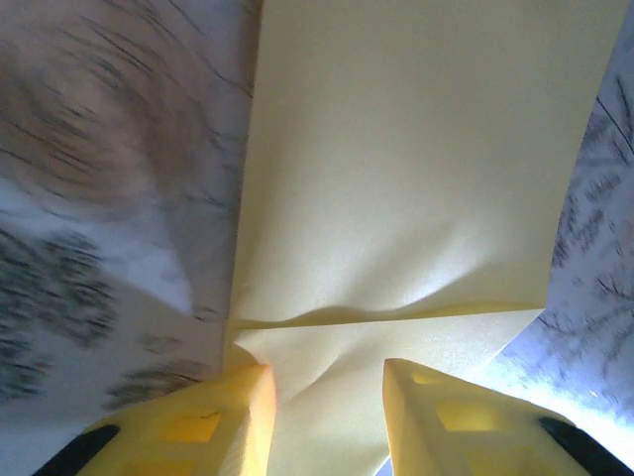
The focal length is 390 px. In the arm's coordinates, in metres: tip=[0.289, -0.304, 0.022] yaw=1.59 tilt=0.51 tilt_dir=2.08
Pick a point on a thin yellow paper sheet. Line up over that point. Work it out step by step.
Thin yellow paper sheet: pixel (396, 178)
Going straight down, the gripper lands at: (321, 372)
Gap right in the picture ~ 0.019 m
Gap up in the picture ~ 0.047 m
Picture right, in the arm's axes = (cos(yaw), sin(yaw)) = (cos(1.59), sin(1.59)) = (-0.019, 1.000)
Picture up, in the arm's axes = (-sin(yaw), cos(yaw)) = (-1.000, -0.019)
Move = gap right * picture right + gap up * picture up = 0.019 * (-0.019, 1.000) + 0.047 * (-1.000, -0.019) = (-0.047, 0.018) m
Target = tip + move = (0.289, -0.304) + (-0.047, 0.018) = (0.242, -0.286) m
Distance to move = sqrt((-0.047)**2 + 0.018**2) = 0.050 m
Lined up before the move (within 0.02 m)? 0.050 >= 0.02, so no
